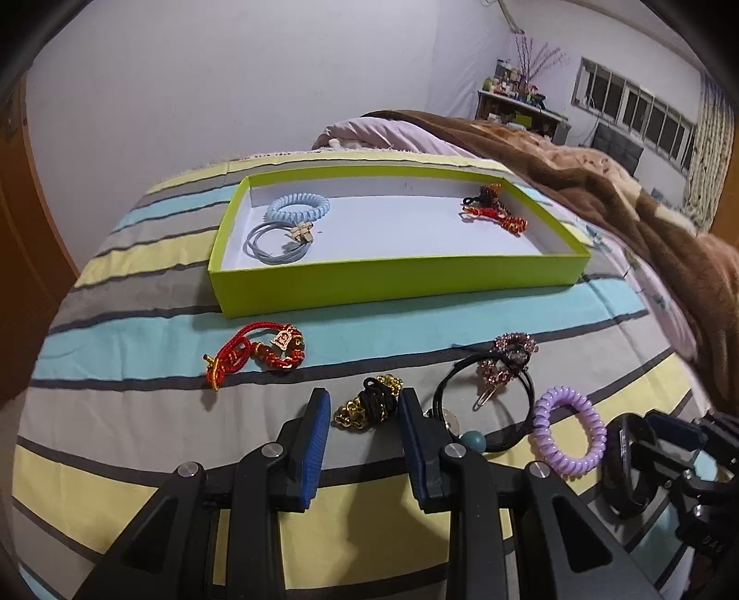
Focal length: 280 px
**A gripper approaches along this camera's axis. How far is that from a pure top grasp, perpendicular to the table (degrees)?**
44

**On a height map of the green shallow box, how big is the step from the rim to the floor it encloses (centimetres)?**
3.3

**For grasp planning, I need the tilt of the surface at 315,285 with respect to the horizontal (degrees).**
87

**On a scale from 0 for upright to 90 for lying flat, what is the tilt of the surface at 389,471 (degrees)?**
90

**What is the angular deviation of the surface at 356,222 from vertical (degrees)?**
89

